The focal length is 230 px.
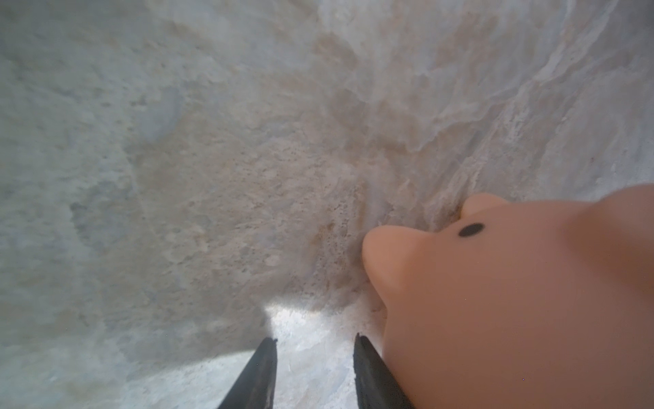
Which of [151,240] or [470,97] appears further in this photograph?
[470,97]

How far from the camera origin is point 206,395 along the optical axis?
0.300ft

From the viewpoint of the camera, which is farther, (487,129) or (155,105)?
(487,129)

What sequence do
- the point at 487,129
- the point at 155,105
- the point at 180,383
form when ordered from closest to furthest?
the point at 155,105, the point at 180,383, the point at 487,129

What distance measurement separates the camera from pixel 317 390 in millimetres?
112

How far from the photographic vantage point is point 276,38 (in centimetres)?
6.9

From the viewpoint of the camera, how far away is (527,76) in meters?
0.11

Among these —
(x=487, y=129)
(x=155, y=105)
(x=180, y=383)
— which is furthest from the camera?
(x=487, y=129)

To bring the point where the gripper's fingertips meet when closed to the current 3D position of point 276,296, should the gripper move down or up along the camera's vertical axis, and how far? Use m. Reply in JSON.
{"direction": "up", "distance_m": 0.020}

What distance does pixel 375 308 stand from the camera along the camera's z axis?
0.11m

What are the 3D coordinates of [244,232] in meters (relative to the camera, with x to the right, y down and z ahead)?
(-0.025, 0.006, 0.080)

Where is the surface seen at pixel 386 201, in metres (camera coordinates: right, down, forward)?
(0.030, -0.005, 0.098)

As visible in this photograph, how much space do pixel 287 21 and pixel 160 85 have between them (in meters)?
0.04

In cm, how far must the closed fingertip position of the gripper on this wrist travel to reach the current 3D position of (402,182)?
7.4

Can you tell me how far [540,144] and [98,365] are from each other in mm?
215

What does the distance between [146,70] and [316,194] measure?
59 mm

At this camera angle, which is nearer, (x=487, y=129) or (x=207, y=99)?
(x=207, y=99)

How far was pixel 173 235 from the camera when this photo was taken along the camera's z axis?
0.239ft

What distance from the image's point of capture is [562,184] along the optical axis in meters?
0.14

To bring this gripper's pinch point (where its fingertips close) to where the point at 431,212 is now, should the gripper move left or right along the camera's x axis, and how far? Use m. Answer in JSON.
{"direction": "right", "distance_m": 0.054}

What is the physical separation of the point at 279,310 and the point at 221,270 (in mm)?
28

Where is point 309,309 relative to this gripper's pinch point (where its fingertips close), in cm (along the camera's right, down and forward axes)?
(-0.3, -1.3, 0.2)

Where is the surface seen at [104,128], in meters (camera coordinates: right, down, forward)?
(-0.056, -0.022, 0.061)

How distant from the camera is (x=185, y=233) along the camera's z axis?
74 millimetres

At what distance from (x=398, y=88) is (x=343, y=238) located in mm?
59

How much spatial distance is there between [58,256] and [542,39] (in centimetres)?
20.1

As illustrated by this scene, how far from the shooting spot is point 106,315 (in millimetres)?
72
